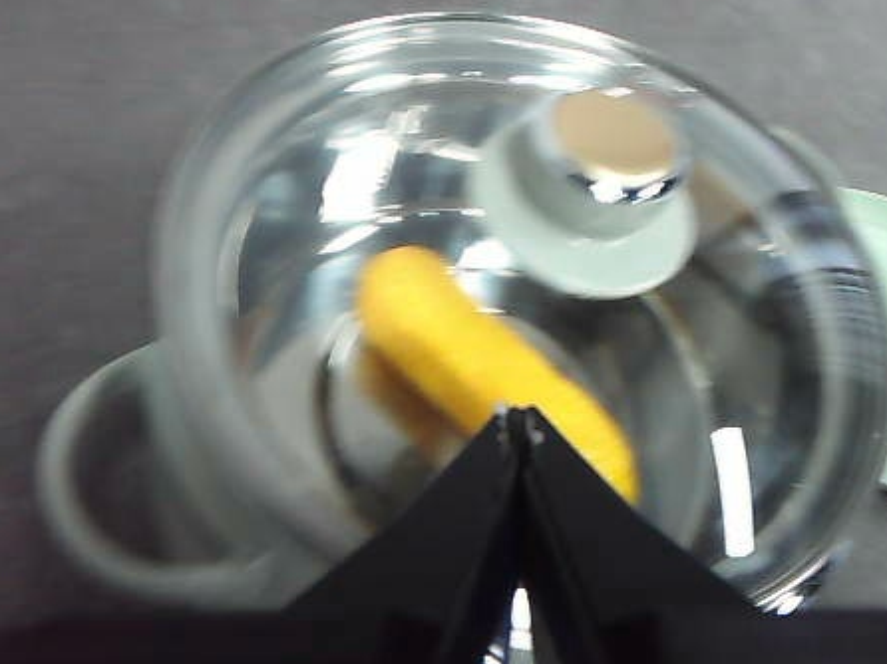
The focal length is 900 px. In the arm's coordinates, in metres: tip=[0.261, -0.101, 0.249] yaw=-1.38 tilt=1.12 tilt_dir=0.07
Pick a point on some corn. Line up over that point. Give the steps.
Corn: pixel (464, 362)
Spot straight below the gripper: below the picture
Gap right in the picture ≈ 0.015 m
Gap up in the picture ≈ 0.114 m
Picture right, in the arm's axes = (cos(yaw), sin(yaw)) = (cos(-1.38), sin(-1.38)) = (0.190, -0.982)
Picture up, in the arm's axes = (-sin(yaw), cos(yaw)) = (0.982, 0.190)
Move = gap right × picture right + gap up × picture up = 0.015 × (0.190, -0.982) + 0.114 × (0.982, 0.190) = (0.115, 0.007) m
New position = tip + move = (0.261, -0.101) + (0.115, 0.007) = (0.376, -0.094) m
Distance to move = √(0.115² + 0.007²) = 0.115 m
Lined up before moving (within 0.02 m)? 0.115 ≥ 0.02, so no
